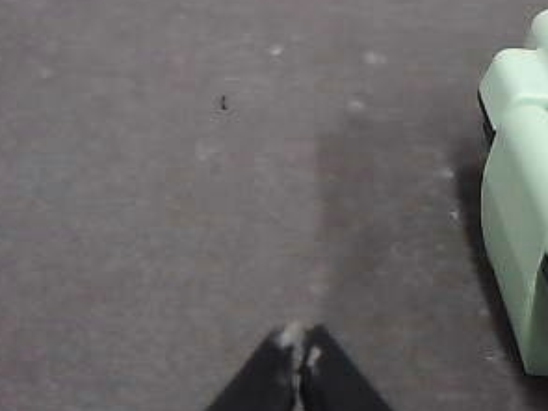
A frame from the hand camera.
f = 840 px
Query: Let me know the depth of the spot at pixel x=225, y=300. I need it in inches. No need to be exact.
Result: Close to 13 in.
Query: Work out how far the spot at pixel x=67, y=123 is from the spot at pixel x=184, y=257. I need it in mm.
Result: Estimated: 124 mm.
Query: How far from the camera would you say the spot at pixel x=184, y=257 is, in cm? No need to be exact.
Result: Somewhere near 35 cm.
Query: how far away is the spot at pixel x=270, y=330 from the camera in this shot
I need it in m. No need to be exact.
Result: That's 0.32 m.
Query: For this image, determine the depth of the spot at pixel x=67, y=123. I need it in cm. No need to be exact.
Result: Close to 43 cm.
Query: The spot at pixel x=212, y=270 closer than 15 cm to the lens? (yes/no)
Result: No
